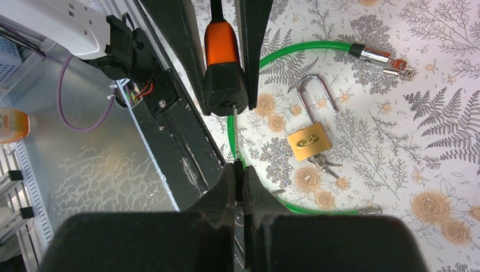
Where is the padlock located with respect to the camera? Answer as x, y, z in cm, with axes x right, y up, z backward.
[10.6, -0.5, -38.6]

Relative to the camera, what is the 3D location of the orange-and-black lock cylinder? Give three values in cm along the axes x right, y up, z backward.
[-0.9, 2.8, -12.6]

